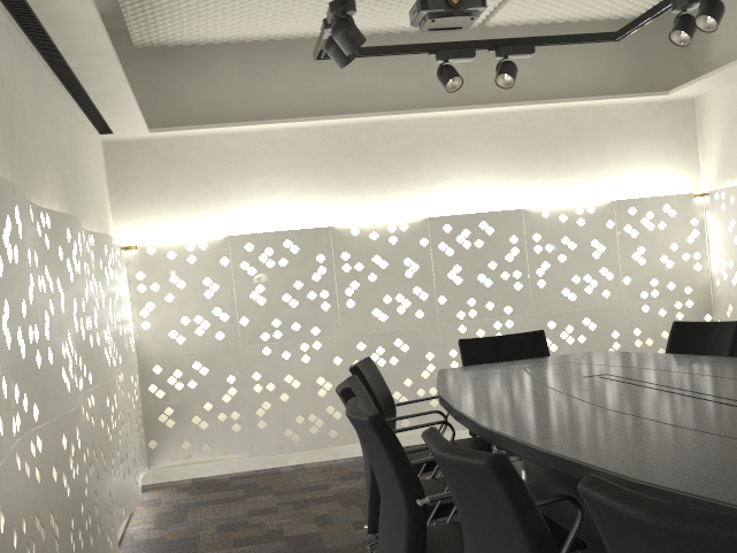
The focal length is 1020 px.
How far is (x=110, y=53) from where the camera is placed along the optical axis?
3.94 meters

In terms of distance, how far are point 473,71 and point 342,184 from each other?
1085 millimetres

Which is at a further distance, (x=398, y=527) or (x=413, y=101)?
(x=413, y=101)

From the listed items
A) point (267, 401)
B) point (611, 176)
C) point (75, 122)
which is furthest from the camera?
point (611, 176)

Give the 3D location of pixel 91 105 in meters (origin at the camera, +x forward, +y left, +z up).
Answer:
(4.90, 1.30, 0.81)

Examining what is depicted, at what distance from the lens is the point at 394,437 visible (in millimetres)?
2359

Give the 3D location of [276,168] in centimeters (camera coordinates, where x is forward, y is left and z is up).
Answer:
(618, 55, 65)

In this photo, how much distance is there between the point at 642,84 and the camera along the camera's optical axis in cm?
652

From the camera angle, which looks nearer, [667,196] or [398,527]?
[398,527]

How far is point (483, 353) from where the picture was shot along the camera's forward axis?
4660 millimetres

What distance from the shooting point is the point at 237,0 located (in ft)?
16.7

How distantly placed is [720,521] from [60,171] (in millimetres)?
3478

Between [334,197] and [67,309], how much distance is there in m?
2.92

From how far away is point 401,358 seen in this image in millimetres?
6110

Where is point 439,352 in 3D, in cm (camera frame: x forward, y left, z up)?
(616, -43, -46)

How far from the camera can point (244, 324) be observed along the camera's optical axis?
241 inches

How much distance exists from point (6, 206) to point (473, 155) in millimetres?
4125

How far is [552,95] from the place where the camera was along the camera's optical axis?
6435 mm

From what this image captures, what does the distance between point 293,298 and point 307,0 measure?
1737 mm

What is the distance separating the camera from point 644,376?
334 centimetres

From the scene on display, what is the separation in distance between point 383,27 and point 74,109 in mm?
1904

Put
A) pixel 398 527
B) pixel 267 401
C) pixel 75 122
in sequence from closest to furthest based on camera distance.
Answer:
pixel 398 527
pixel 75 122
pixel 267 401
